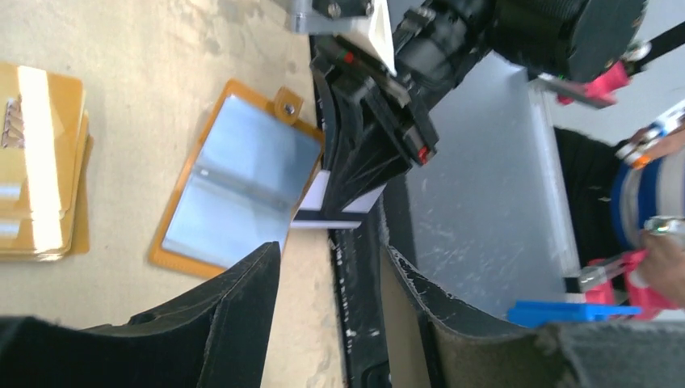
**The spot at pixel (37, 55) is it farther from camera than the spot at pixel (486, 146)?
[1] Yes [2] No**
2

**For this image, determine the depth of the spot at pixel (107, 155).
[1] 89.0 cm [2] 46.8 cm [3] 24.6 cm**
3

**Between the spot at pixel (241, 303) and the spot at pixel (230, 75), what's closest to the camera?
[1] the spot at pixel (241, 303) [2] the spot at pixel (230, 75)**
1

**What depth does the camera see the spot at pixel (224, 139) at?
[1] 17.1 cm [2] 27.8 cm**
2

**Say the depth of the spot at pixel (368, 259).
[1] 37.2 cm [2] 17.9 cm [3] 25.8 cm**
1

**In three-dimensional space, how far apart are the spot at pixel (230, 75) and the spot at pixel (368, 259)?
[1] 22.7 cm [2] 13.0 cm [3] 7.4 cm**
1

